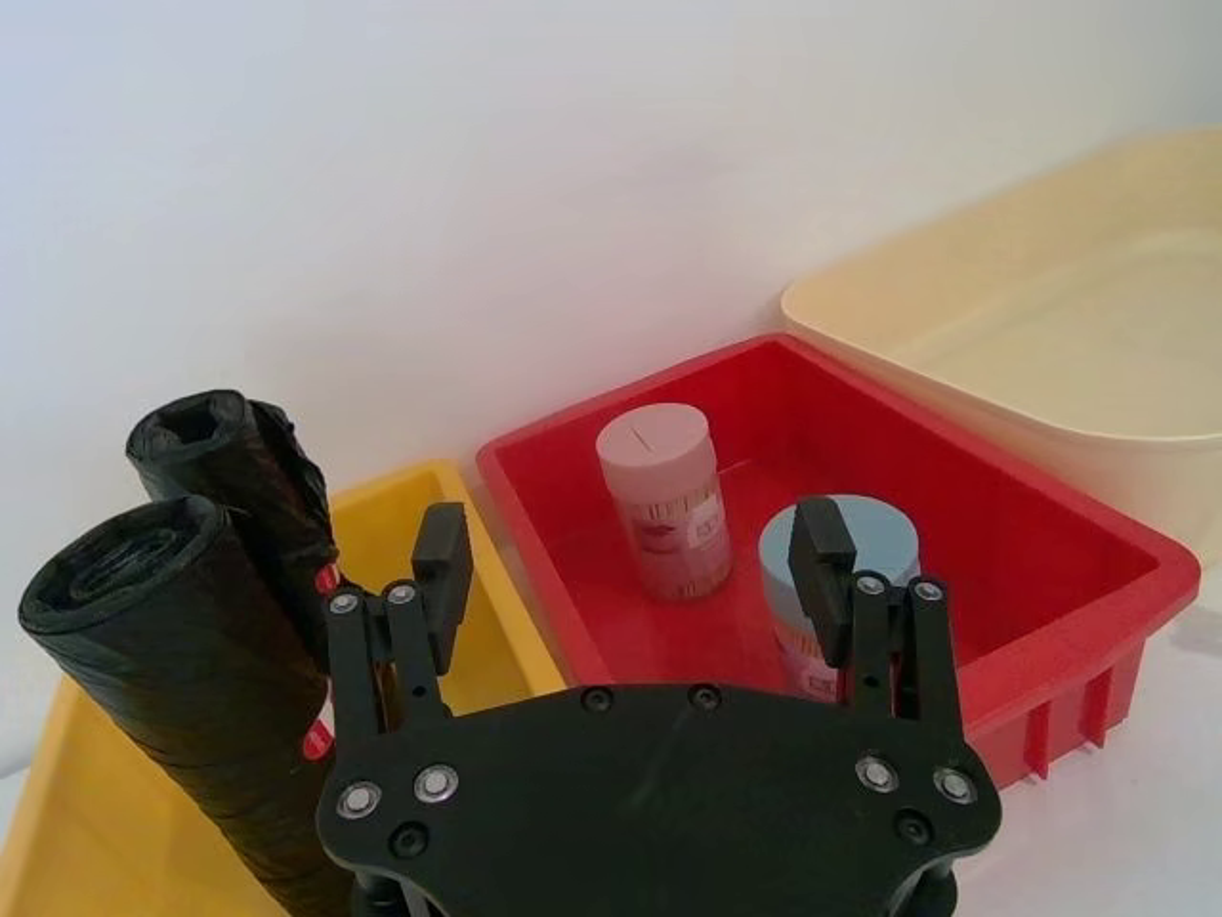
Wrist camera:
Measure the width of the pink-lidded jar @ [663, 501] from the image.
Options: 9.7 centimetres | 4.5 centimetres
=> 4.5 centimetres
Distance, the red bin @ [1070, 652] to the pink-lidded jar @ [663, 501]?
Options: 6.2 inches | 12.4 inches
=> 6.2 inches
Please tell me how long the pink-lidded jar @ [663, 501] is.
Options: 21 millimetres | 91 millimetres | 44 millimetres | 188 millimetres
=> 91 millimetres
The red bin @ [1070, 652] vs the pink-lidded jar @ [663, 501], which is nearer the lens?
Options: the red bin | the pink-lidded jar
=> the red bin
